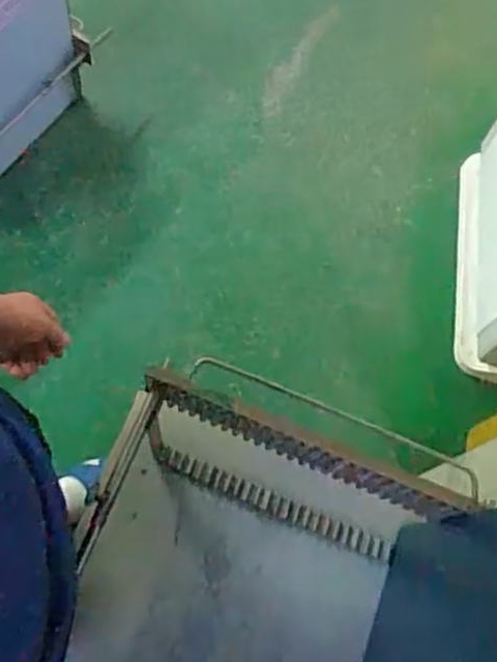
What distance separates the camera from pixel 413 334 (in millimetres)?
1731

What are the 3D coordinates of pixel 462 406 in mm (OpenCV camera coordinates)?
(476, 161, 1633)

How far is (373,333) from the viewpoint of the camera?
1.734 m

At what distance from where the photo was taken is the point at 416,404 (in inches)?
64.03

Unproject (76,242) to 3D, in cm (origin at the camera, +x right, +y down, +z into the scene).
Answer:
(-44.2, -22.6, 175.0)

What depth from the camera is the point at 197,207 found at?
1779 mm

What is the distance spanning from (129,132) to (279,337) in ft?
2.218

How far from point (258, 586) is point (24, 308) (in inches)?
19.61

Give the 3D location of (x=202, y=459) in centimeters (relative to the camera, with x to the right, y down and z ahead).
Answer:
(-6.6, 17.5, 100.8)

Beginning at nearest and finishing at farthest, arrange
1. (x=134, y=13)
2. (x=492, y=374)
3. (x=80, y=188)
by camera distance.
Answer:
(x=492, y=374)
(x=80, y=188)
(x=134, y=13)

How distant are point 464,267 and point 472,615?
3.417 feet

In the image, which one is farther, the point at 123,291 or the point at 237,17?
the point at 237,17

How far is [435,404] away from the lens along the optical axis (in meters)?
1.627

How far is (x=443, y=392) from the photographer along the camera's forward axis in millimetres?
1649

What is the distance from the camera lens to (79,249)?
1.740 m

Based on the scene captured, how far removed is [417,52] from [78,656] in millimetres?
1770

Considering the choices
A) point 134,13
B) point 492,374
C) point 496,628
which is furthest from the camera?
point 134,13

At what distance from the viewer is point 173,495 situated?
1.000m

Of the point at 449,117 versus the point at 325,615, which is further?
the point at 449,117

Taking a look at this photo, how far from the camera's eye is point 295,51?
1.965m

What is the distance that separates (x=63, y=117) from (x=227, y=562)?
1280mm

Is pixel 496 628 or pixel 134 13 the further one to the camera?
pixel 134 13

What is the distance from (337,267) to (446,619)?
3.305ft
